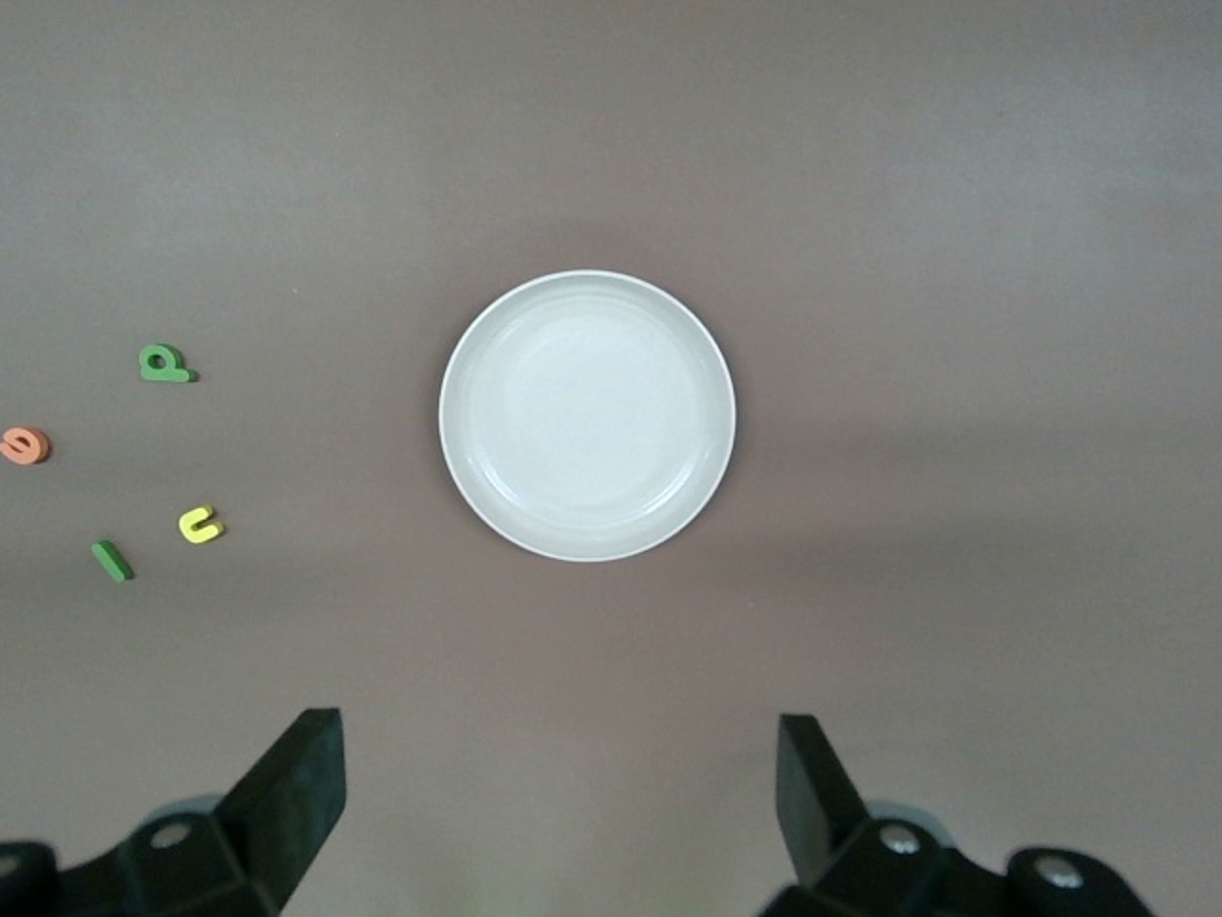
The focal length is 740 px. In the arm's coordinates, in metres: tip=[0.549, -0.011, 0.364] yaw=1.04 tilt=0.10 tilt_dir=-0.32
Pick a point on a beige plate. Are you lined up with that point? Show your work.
Beige plate: at (589, 417)
Spot straight below the gripper: (584, 439)
Offset right in the image ≈ 0.003 m
Offset up in the image ≈ 0.016 m
Image right, in the arm's axes = (cos(yaw), sin(yaw)) = (cos(1.04), sin(1.04)) = (0.506, 0.862)
Image up, in the arm's axes = (-sin(yaw), cos(yaw)) = (-0.862, 0.506)
Move = offset right × image right + offset up × image up = 0.003 × (0.506, 0.862) + 0.016 × (-0.862, 0.506) = (-0.012, 0.011) m
Target = tip + move = (0.549, -0.011) + (-0.012, 0.011) = (0.537, 0.000) m
Length of the move = √((-0.012)² + 0.011²) = 0.016 m
Lined up (within 0.02 m)? 0.016 < 0.02, so yes
